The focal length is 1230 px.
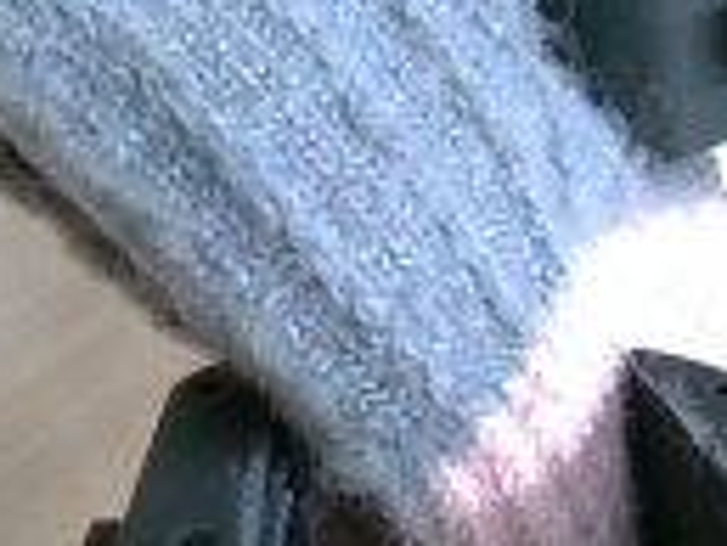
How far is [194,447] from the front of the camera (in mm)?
86

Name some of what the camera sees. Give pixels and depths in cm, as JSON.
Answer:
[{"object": "grey knit glove", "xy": [284, 98], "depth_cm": 8.7}]

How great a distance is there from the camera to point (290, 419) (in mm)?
87

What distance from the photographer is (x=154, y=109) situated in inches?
3.23

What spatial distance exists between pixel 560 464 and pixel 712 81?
59mm

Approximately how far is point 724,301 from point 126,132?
6.8 centimetres

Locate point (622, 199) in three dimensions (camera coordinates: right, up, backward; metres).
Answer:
(0.025, 0.007, -0.120)

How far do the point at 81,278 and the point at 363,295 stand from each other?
16.9 cm

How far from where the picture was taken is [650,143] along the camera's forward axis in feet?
0.44

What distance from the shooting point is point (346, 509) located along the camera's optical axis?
0.09 m

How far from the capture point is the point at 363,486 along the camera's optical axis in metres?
0.09

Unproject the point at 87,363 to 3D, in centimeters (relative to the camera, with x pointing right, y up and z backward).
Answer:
(-5.3, -1.8, -23.5)

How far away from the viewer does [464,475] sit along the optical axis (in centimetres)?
8.6

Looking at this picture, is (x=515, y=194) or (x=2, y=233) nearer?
(x=515, y=194)

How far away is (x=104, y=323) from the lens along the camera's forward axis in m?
0.24

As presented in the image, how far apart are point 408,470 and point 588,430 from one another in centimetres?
1.8
